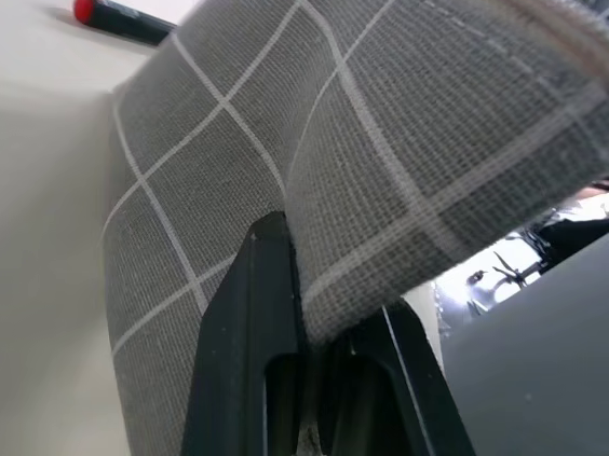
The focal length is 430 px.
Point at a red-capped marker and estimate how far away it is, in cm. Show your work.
Location: (124, 16)
Edge pixels: (117, 33), (126, 7)
Apparent size = √((126 - 117)² + (33 - 7)²) = 28 px
Actual size ≈ 1.9 cm
Depth = focal length × actual size / apparent size = 430 × 1.9 / 28 = 29.2 cm
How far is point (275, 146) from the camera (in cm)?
10.6
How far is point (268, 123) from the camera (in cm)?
11.0
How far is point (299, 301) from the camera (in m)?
0.061
